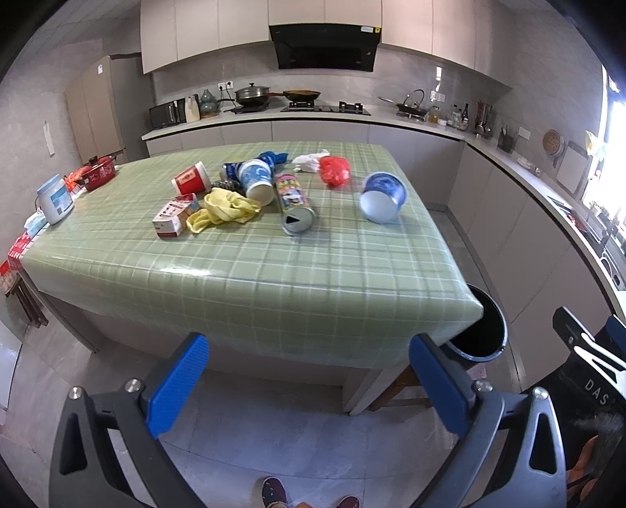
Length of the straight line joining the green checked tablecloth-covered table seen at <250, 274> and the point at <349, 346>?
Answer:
Best guess: 16.8 cm.
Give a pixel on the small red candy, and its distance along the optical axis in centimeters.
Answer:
I can't answer that: there isn't a small red candy in the photo.
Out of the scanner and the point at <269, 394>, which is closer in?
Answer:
This photo doesn't show any scanner.
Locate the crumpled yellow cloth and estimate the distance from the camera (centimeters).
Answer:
<225, 209>, 37.5 cm
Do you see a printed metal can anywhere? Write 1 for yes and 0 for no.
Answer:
1
